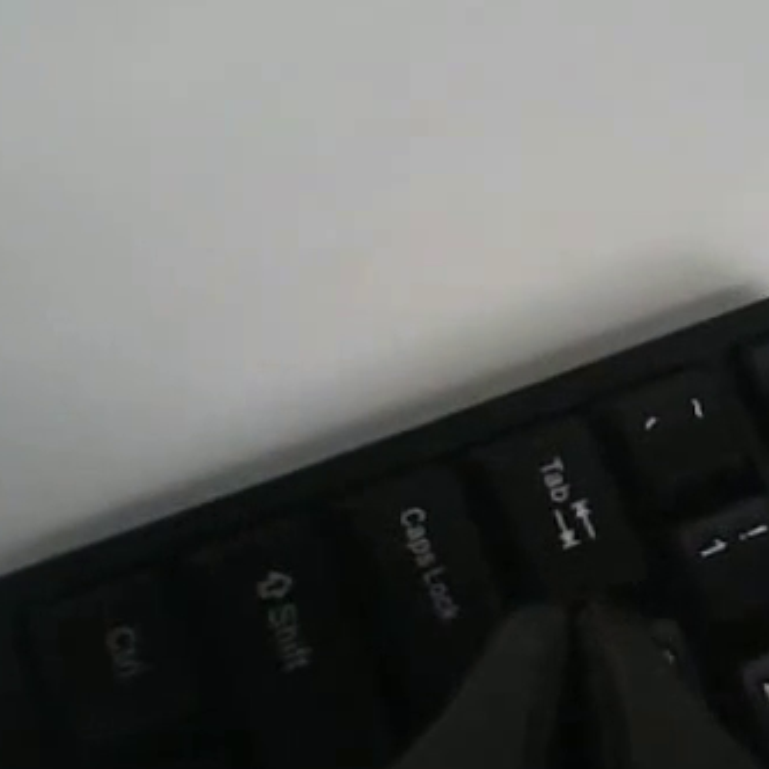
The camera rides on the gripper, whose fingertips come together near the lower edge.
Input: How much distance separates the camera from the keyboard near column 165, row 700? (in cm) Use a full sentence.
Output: The estimated depth of the keyboard near column 165, row 700 from the camera is 13.7 centimeters.
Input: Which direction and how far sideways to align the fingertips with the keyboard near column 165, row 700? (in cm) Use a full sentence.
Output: To be in line with the keyboard near column 165, row 700, the fingertips should slide 4.8 centimeters to the left.
